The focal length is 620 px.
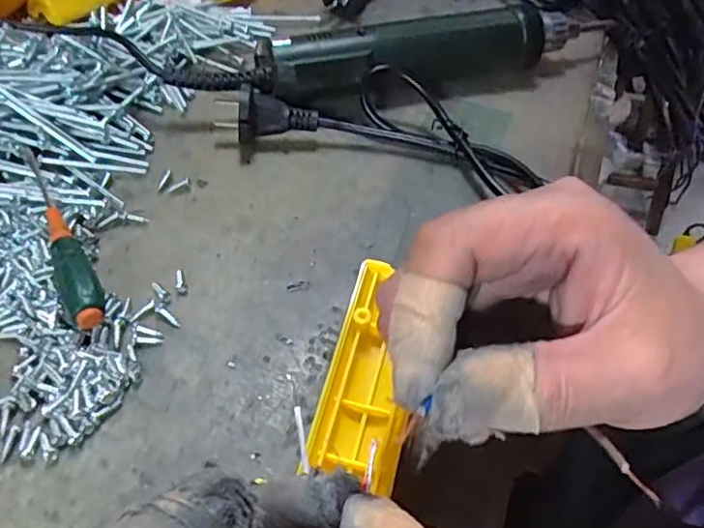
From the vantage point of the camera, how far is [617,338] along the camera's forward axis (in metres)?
0.156

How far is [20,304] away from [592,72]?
0.388m

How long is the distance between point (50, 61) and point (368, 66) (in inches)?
7.51

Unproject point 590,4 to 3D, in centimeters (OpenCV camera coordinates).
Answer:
(18.7, -20.4, 48.5)

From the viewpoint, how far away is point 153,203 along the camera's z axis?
337 mm

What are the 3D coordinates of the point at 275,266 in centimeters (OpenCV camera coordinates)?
(-3.9, 0.1, 31.2)

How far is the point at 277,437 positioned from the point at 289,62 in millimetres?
225

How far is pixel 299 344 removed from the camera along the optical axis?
0.927ft

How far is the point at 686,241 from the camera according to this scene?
3.276ft

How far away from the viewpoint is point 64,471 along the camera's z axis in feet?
0.794

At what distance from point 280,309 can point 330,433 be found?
3.20 inches

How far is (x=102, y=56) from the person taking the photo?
1.265 feet

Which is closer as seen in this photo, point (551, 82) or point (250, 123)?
point (250, 123)

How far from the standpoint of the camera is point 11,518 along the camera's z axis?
0.755ft

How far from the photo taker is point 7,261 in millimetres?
298

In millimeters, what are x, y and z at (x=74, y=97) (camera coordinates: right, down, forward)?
(-162, -98, 361)

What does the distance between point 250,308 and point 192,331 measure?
2.9 cm

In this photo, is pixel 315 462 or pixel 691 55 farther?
pixel 691 55

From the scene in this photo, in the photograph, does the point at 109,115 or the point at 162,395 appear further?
the point at 109,115

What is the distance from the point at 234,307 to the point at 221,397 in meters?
0.049

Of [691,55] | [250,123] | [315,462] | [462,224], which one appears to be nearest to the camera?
[462,224]

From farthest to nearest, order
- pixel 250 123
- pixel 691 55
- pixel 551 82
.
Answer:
pixel 691 55 → pixel 551 82 → pixel 250 123

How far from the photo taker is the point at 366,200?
34.6 cm
